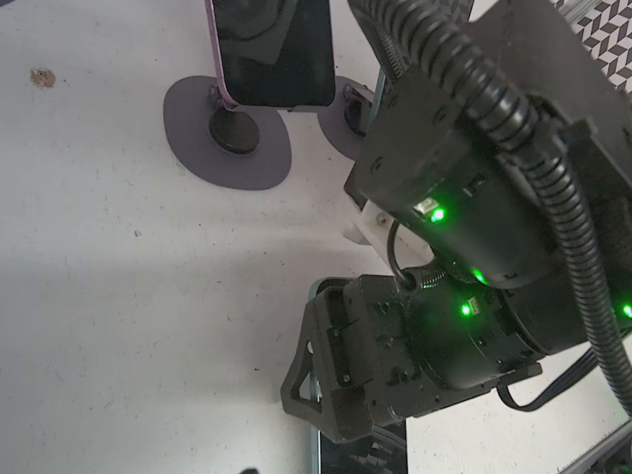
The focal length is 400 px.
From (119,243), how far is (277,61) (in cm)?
13.1

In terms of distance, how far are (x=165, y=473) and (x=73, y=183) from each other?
0.504 ft

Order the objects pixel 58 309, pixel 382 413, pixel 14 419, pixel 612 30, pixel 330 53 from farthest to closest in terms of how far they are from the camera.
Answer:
pixel 612 30, pixel 330 53, pixel 58 309, pixel 14 419, pixel 382 413

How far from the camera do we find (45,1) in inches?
11.71

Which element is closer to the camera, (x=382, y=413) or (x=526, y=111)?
(x=526, y=111)

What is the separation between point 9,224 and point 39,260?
21 millimetres

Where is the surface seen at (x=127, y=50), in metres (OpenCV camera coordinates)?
(-0.113, -0.111, 0.308)

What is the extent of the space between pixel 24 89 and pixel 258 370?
0.632 feet

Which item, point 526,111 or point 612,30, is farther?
point 612,30

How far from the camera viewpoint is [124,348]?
24.3 cm

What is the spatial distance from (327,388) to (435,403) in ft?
0.161

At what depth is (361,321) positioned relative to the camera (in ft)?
0.582

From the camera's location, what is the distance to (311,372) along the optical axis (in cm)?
22.5

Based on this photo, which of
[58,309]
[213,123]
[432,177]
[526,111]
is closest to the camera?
[526,111]

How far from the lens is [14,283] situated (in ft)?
0.780

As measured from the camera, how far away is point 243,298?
0.278 m

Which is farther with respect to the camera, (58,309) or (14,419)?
(58,309)

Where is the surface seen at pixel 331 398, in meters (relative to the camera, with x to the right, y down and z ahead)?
(0.008, 0.067, 0.178)

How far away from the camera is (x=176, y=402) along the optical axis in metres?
0.242

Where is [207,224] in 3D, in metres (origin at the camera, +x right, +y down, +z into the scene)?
(-0.064, -0.006, 0.287)

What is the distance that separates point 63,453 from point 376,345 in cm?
15.6

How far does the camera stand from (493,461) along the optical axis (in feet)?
1.029

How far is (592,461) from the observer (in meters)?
0.364
